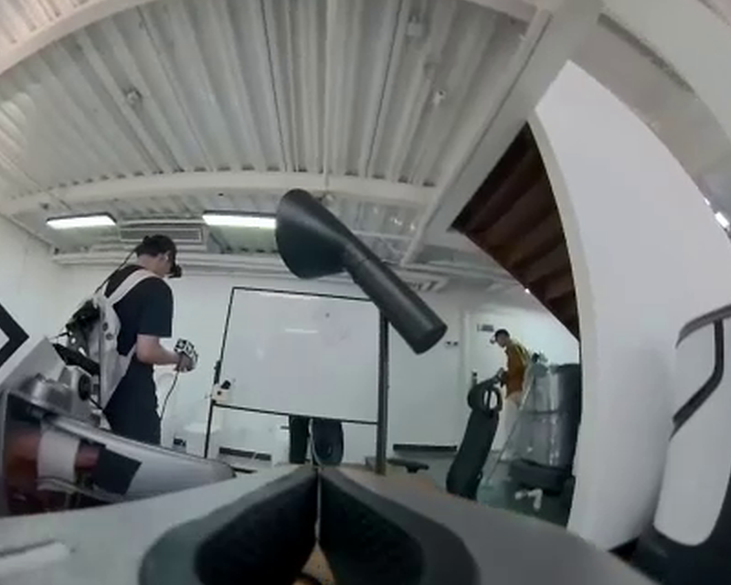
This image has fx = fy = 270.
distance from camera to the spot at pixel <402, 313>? 30.9 cm.
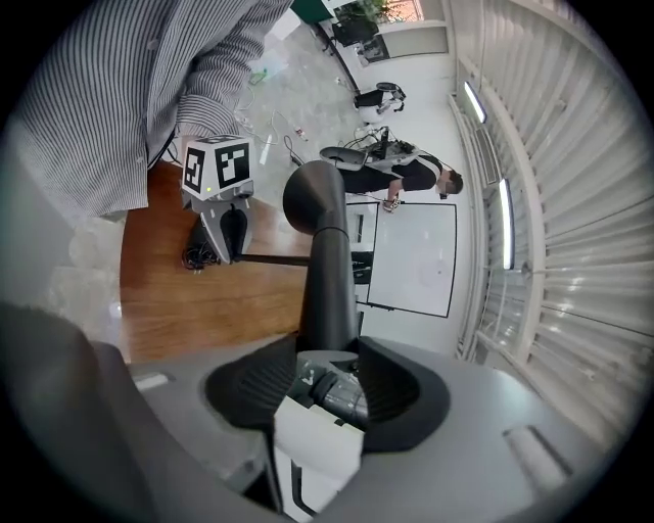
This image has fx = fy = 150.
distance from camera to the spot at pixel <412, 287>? 145.4 cm.
